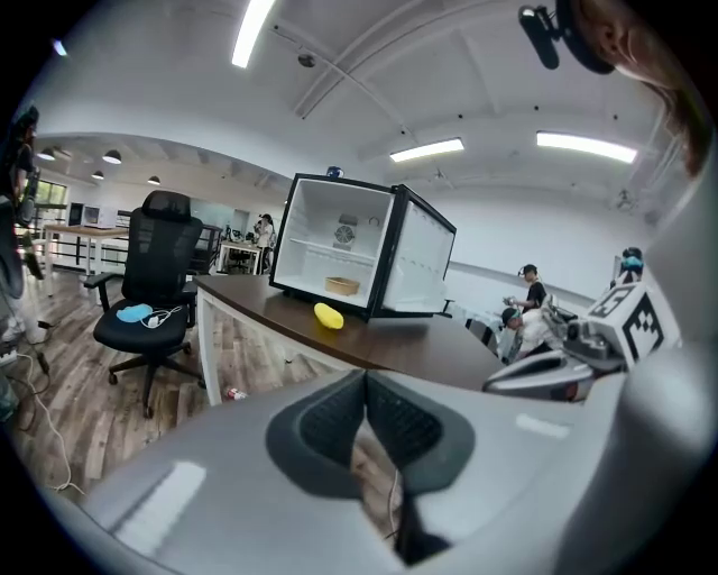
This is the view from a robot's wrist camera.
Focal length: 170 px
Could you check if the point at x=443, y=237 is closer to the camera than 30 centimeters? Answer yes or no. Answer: No
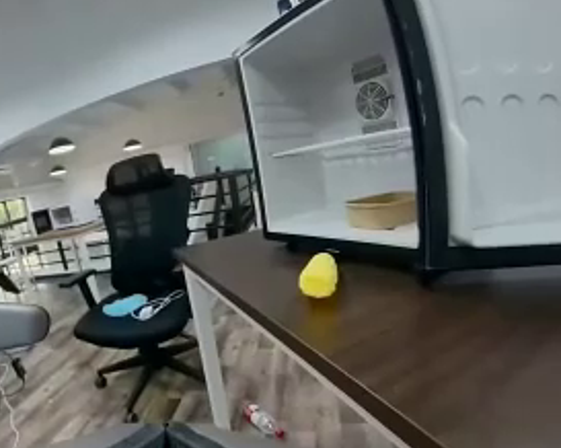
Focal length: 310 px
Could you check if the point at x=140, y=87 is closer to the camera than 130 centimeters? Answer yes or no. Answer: No
